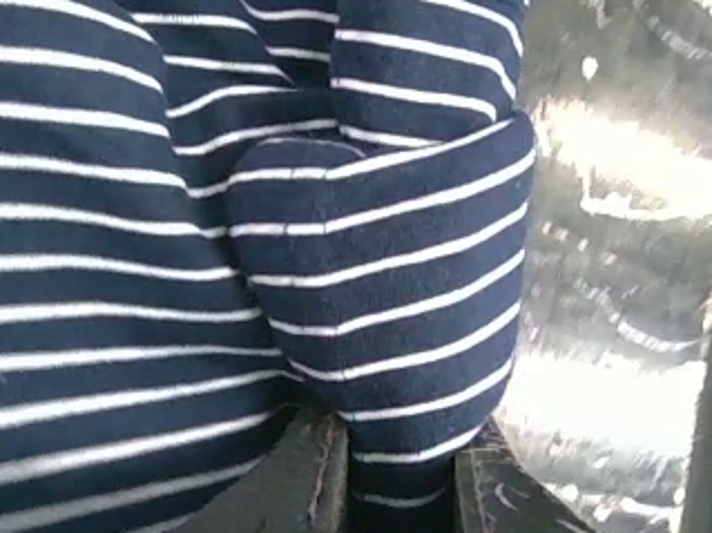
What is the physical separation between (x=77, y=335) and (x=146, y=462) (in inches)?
0.73

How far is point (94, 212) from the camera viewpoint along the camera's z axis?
0.382 feet

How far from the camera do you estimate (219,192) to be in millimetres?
122

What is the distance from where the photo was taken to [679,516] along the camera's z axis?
20.2 centimetres

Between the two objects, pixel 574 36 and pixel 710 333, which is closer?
pixel 574 36

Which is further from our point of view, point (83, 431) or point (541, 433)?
point (541, 433)

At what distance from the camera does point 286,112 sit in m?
0.126

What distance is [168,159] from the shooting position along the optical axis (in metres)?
0.120

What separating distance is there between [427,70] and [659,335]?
115mm

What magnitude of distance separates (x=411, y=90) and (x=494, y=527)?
0.056m

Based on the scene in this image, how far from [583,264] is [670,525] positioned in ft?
0.222

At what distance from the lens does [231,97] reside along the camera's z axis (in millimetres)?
125

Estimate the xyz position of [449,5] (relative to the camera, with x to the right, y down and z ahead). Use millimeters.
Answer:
(12, -33, 113)

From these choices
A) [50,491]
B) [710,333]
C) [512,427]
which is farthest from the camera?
[710,333]

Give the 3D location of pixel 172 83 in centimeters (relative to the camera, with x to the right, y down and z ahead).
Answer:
(-2.5, -2.5, 12.4)

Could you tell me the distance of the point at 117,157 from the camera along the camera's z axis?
0.117 m

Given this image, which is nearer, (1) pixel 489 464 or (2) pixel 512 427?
(1) pixel 489 464

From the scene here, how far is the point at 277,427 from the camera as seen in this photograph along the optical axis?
126mm

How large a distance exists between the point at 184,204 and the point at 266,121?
0.056ft

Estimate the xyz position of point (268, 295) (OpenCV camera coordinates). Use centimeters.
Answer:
(-1.1, 0.4, 11.6)

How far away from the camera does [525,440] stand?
0.584ft

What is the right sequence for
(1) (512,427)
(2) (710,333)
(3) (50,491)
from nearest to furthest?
(3) (50,491), (1) (512,427), (2) (710,333)

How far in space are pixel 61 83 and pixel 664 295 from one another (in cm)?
14.3
